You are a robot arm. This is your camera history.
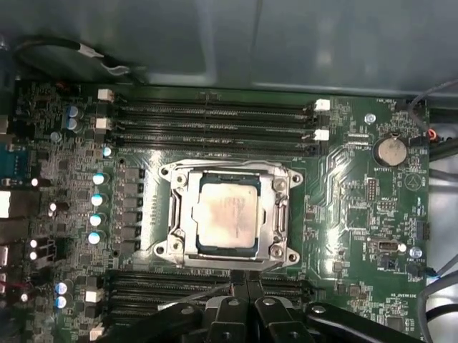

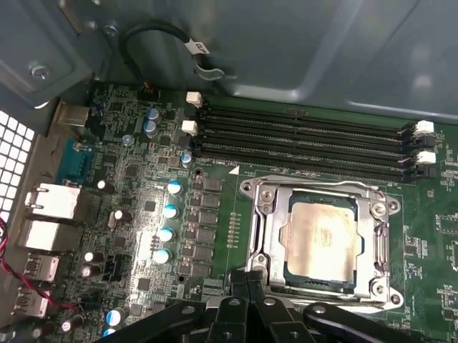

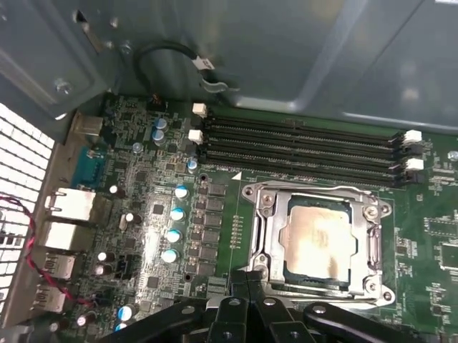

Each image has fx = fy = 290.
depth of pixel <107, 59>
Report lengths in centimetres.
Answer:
15.4 cm
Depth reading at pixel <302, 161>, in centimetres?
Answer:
20.0 cm
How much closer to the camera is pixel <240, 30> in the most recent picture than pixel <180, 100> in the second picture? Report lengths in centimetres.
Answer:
5.0 cm
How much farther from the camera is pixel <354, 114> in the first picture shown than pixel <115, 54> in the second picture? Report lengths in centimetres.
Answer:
4.2 cm
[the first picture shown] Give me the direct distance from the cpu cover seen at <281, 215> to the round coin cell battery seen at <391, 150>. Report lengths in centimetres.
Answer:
9.1 cm
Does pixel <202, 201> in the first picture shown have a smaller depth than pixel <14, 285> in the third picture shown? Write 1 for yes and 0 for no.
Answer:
0
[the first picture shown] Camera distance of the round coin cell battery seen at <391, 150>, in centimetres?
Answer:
19.8 cm
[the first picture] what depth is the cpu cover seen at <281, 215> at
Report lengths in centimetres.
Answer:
19.6 cm
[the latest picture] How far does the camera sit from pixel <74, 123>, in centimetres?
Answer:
17.6 cm
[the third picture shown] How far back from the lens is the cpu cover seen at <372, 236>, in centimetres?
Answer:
18.3 cm
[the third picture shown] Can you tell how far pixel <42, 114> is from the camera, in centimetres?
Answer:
14.9 cm
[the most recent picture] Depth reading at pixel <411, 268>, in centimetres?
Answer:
18.3 cm
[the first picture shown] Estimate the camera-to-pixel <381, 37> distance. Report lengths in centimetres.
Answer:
13.4 cm
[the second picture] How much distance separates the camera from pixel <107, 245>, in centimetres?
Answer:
17.1 cm
